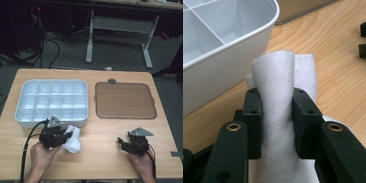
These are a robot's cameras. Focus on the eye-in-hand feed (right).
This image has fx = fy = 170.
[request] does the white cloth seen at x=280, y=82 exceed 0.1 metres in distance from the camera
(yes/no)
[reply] no
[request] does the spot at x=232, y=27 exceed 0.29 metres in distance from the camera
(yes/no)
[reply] no
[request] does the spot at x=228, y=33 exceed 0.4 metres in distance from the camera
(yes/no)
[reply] no
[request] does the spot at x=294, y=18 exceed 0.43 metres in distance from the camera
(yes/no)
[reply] no
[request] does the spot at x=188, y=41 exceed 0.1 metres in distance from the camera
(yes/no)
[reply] yes
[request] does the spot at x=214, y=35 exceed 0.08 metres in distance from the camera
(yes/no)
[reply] yes
